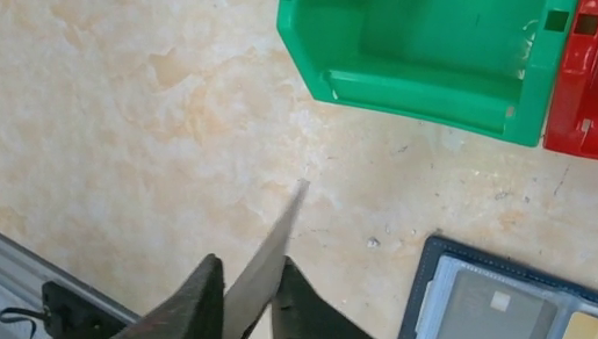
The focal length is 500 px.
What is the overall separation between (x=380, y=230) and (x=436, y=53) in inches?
4.47

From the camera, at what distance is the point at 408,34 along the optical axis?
0.288m

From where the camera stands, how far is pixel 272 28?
1.086 feet

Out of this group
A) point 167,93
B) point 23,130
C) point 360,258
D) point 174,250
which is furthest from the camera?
point 23,130

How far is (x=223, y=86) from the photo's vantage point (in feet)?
1.184

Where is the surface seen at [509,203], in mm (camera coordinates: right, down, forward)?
(115, 19, 284)

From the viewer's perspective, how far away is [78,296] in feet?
1.662

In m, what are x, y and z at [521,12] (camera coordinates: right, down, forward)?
(0.109, -0.077, 0.258)

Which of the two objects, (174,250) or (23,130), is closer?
(174,250)

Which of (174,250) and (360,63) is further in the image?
(174,250)

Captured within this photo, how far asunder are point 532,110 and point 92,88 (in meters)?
0.352

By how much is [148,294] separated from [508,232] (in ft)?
1.051

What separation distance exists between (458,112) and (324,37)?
3.00 inches

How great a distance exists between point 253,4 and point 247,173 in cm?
11.7

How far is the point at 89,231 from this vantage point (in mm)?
481

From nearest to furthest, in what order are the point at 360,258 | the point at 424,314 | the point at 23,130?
the point at 424,314 → the point at 360,258 → the point at 23,130

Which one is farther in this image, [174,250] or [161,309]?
[174,250]

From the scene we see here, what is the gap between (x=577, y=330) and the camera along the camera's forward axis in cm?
27.1

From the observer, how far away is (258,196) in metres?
0.368

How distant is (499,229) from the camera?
0.952 feet

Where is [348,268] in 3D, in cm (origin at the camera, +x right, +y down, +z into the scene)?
(3.4, 6.8, 34.4)

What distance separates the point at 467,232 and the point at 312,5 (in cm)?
15.7

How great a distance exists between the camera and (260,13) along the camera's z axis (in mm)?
333
